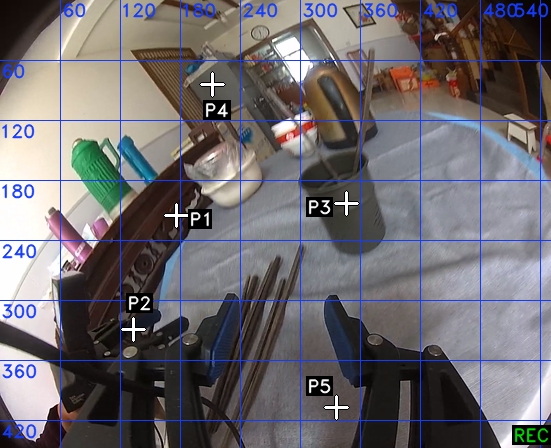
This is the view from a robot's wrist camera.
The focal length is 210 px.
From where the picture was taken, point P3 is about 7.8 inches away.
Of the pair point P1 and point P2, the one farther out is point P1.
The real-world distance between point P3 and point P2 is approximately 11.1 inches.
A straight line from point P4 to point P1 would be 104.4 inches long.
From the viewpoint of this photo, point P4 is 86.2 inches away.
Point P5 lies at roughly 5.4 inches from the camera.
